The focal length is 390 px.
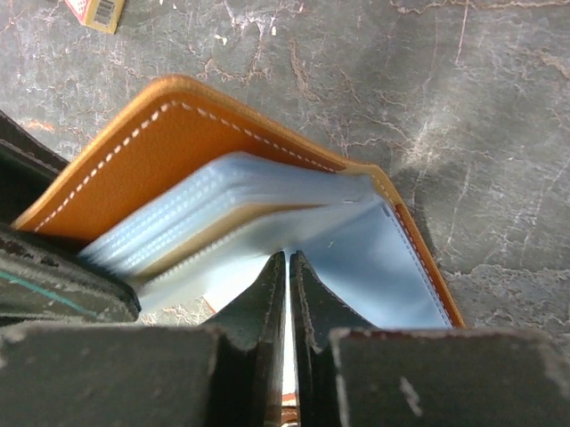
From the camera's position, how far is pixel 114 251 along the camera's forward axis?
0.09 meters

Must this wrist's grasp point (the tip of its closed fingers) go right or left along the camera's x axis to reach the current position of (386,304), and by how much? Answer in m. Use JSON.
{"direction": "right", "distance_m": 0.034}

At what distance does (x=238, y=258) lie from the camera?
0.374 ft

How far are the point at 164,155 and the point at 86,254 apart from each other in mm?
39

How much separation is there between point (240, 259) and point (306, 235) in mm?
21

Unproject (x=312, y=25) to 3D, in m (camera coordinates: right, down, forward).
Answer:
(0.011, -0.077, 0.156)

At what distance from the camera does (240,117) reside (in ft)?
0.23

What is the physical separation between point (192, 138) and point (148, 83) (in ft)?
0.60

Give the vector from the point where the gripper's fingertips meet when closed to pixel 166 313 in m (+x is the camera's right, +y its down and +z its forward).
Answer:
(-0.072, 0.043, 0.081)

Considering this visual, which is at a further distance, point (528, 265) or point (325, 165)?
point (528, 265)

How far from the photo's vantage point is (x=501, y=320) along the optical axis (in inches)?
4.72

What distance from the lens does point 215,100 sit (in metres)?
0.07

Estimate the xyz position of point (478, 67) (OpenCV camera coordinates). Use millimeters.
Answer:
(61, -46, 120)

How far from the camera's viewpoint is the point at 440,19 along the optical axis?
0.13 m

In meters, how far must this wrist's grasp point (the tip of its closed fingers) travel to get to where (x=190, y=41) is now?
0.13

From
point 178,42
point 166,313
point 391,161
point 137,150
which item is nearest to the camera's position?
point 137,150

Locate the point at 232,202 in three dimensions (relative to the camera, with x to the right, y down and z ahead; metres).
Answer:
(-0.011, -0.002, 0.079)

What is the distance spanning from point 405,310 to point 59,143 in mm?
298

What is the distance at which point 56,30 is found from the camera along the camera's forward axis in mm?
300

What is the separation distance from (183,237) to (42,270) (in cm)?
3.3

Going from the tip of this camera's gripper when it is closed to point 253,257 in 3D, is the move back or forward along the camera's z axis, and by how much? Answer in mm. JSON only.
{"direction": "back", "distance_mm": 30}

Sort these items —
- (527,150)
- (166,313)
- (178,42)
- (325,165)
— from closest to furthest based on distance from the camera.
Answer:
(325,165), (527,150), (178,42), (166,313)

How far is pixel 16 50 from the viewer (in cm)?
35.4

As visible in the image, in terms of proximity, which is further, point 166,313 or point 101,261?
point 166,313

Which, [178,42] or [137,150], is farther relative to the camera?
[178,42]

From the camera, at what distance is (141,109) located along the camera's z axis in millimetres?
65

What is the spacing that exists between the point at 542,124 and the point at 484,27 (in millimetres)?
35
